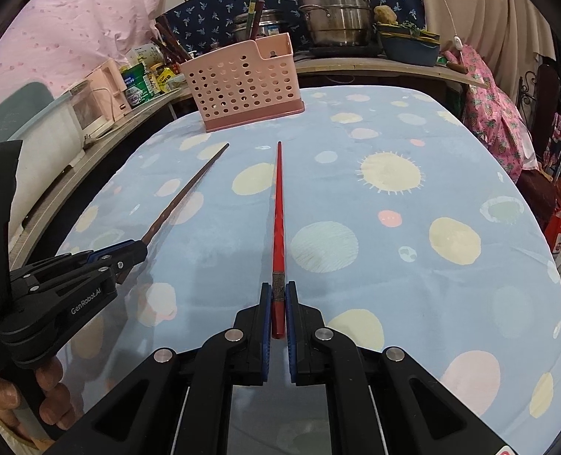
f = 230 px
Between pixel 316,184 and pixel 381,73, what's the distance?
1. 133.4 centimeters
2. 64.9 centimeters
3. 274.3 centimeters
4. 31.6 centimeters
2.
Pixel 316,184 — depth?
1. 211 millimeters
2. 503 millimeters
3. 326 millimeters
1.
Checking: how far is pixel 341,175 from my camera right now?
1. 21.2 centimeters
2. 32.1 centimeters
1.
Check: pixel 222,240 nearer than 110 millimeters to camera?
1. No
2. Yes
1.
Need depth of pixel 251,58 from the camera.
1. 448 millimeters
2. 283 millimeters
2.
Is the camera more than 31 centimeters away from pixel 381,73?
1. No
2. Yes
2.
